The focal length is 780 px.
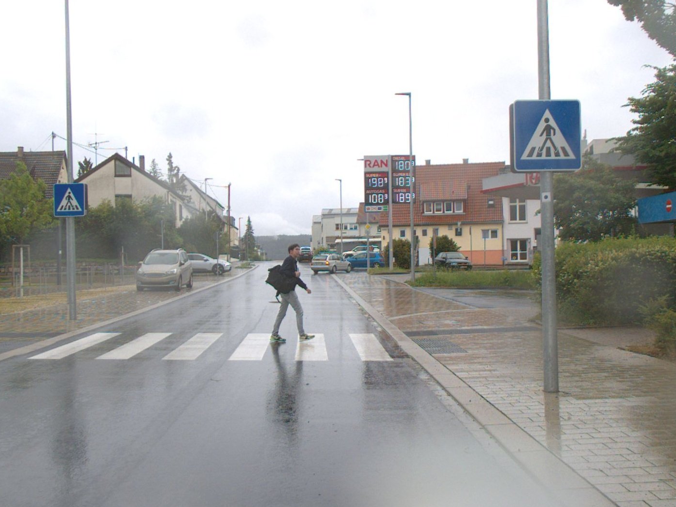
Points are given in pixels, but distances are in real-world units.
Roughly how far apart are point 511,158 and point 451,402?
2.64 meters

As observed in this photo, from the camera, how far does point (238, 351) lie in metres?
12.6

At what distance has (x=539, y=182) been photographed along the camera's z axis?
4338 centimetres

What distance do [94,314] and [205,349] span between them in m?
7.32

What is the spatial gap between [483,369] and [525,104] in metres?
3.45

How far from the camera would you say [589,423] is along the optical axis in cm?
687

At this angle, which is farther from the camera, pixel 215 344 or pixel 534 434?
pixel 215 344

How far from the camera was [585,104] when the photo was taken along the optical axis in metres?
8.60

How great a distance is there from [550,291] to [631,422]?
33.4 ft

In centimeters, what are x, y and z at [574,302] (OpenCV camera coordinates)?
(489, 98, 1618)

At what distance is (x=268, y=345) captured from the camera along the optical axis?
44.7 feet

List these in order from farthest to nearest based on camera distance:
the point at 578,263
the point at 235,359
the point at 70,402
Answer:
the point at 70,402
the point at 578,263
the point at 235,359

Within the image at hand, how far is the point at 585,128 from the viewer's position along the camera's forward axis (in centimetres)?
859

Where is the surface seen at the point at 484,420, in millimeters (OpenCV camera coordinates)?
(1387, 1513, 7427)

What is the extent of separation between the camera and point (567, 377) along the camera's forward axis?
651 inches

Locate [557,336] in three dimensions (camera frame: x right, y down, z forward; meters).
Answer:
(4.52, 1.63, 16.08)

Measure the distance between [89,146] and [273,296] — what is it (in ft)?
23.4

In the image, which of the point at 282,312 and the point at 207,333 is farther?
the point at 207,333

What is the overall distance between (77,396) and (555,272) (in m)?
11.3

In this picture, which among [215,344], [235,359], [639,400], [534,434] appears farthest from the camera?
[215,344]

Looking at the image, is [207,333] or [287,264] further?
[207,333]

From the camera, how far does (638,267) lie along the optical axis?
1510 cm

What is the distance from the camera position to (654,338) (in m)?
11.7
